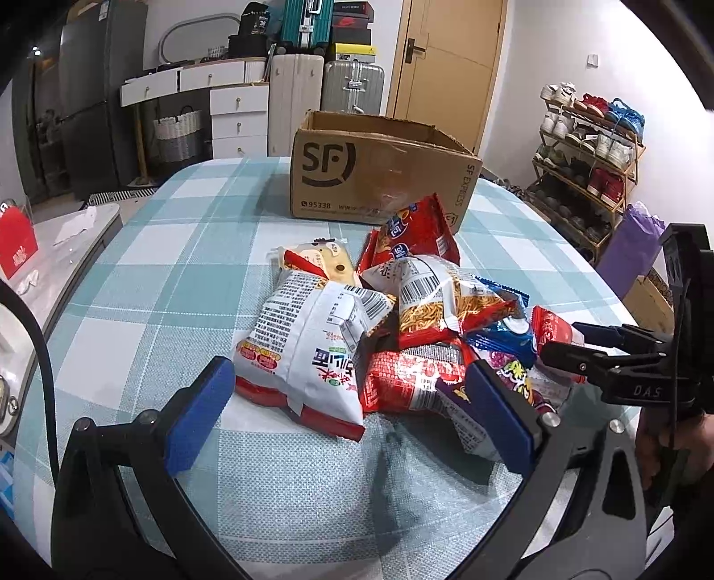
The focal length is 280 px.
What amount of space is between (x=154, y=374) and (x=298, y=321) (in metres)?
0.130

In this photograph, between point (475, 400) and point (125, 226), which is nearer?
point (475, 400)

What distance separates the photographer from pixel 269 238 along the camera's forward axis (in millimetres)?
314

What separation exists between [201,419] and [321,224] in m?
0.304

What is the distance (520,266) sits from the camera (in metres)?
0.338

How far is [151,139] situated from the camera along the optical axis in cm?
162.8

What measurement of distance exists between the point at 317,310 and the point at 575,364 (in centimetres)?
20.6

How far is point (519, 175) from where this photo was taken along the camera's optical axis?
252.8cm

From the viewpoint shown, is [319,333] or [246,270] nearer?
[319,333]

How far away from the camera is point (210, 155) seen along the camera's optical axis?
187.8cm

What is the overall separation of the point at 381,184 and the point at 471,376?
0.277m

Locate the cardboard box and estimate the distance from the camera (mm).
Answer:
(379, 174), 318 mm

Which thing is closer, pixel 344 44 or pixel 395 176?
pixel 395 176

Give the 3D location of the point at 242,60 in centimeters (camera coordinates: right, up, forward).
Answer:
(-77.8, 158.1, 139.6)

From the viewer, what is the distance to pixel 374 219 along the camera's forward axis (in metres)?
0.363

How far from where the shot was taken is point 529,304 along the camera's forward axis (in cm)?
27.8

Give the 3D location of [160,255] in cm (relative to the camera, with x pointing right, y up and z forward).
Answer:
(-22.2, 2.9, 26.6)

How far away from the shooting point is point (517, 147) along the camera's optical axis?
2490 mm
